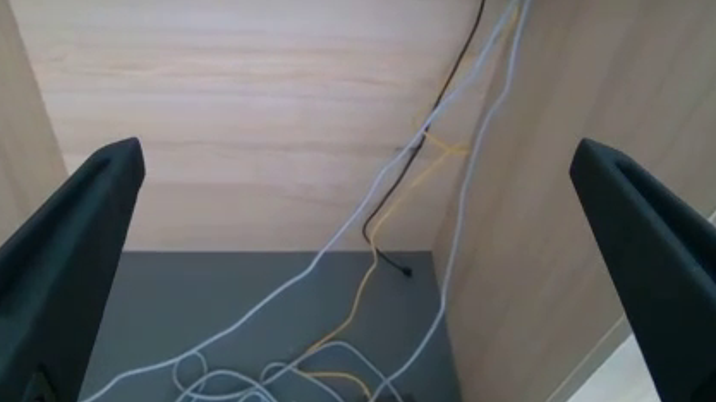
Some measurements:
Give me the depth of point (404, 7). 0.826 metres
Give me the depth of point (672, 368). 0.103 metres
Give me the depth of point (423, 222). 1.174 metres
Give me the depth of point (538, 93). 0.789 metres
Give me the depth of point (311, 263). 1.180 metres
